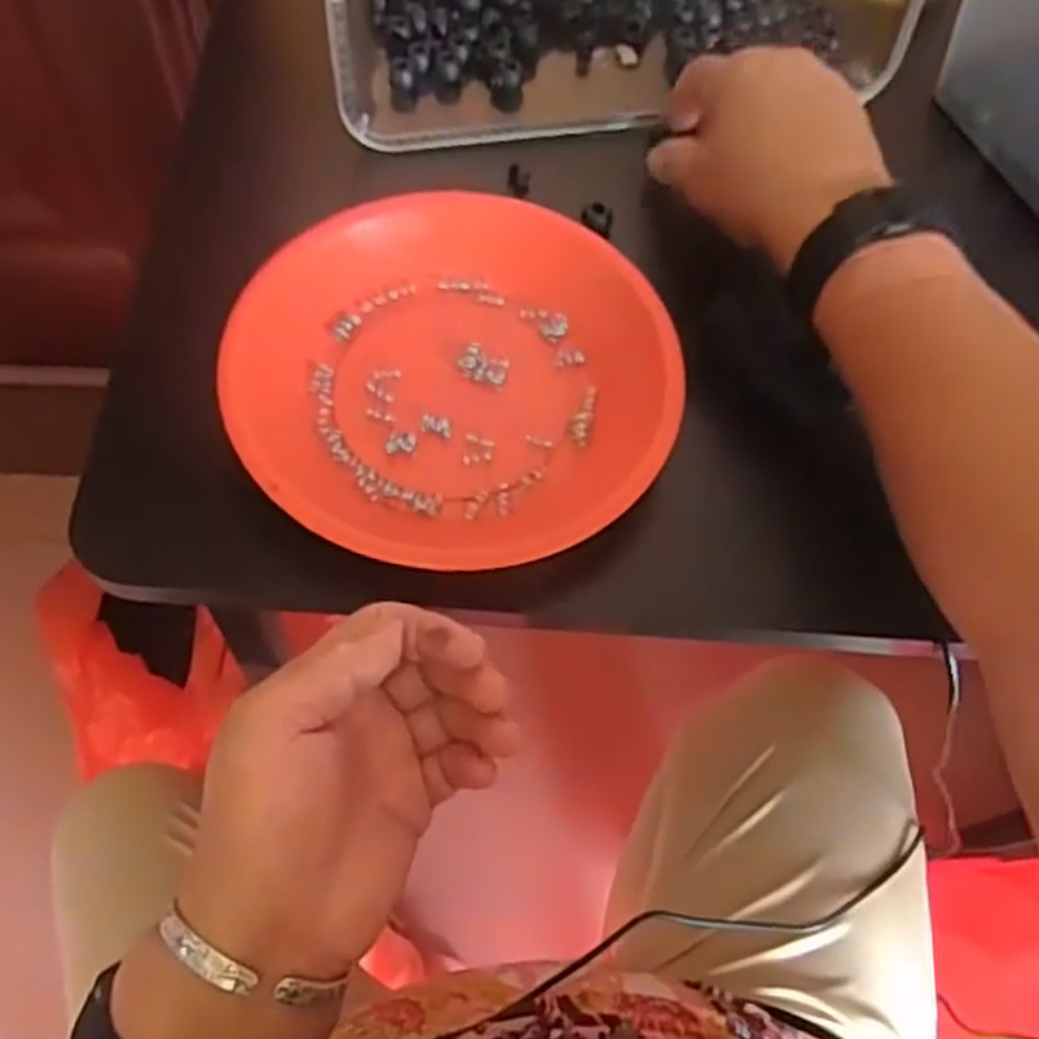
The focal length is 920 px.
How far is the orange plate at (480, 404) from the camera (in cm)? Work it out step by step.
Opposite edges: (217, 380), (684, 380)
True size ~ 21.0 cm
Size in the image = 684 - 217 = 467 px
Depth = focal length * true size / size in the image = 920 * 21.0 / 467 = 41.4 cm
